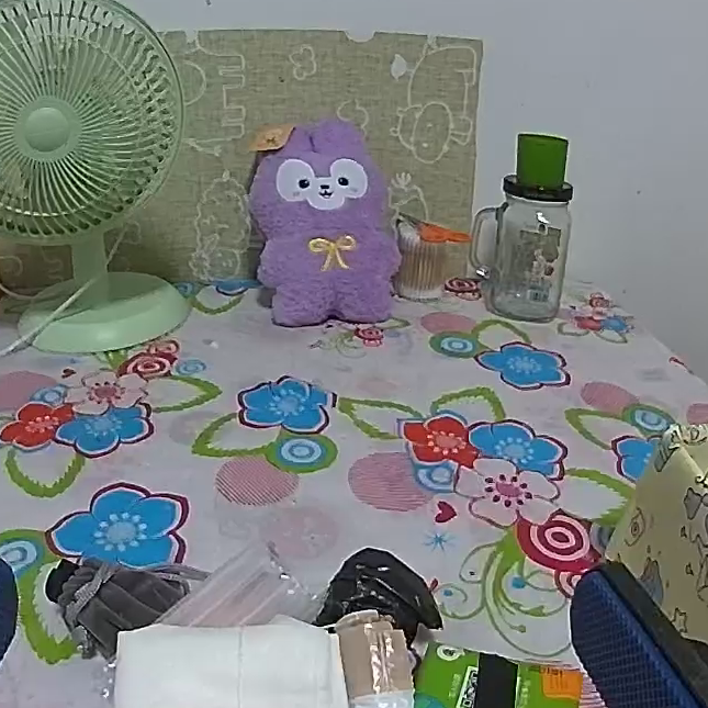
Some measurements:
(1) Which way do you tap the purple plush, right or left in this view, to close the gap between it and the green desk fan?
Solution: left
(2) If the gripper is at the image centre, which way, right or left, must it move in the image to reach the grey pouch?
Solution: left
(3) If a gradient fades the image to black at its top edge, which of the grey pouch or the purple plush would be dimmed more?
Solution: the purple plush
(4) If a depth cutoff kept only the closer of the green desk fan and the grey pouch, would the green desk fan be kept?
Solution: no
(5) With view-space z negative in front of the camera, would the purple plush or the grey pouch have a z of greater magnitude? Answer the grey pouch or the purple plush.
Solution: the purple plush
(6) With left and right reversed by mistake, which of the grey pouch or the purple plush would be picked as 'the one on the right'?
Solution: the grey pouch
